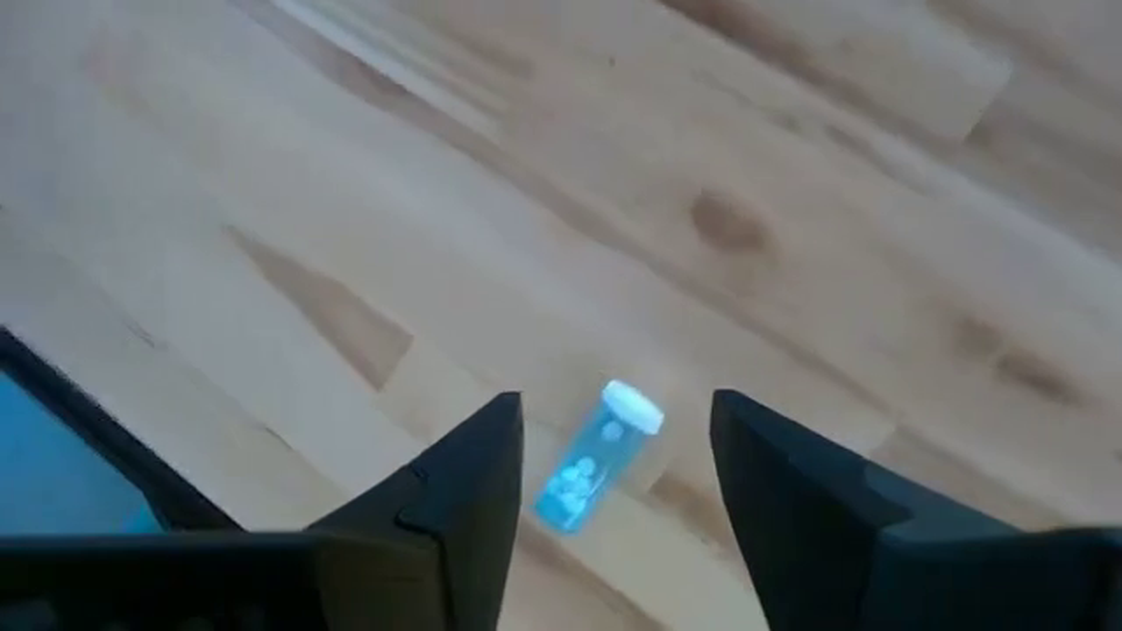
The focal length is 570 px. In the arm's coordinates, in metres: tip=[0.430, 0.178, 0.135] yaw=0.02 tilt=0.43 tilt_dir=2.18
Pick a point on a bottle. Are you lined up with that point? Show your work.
Bottle: pixel (593, 460)
Going straight down, the gripper lands at: (678, 358)
Gap right in the image ~ -0.036 m
Gap up in the image ~ -0.044 m
Image right, in the arm's axes = (cos(yaw), sin(yaw)) = (cos(0.02), sin(0.02)) = (1.000, 0.020)
Image up, in the arm's axes = (-sin(yaw), cos(yaw)) = (-0.020, 1.000)
Move = gap right * image right + gap up * image up = -0.036 * (1.000, 0.020) + (-0.044) * (-0.020, 1.000) = (-0.035, -0.045) m
Target = tip + move = (0.430, 0.178) + (-0.035, -0.045) = (0.395, 0.133) m
Length of the move = sqrt((-0.035)**2 + (-0.045)**2) = 0.057 m
Lined up (within 0.02 m)? 0.057 >= 0.02, so no
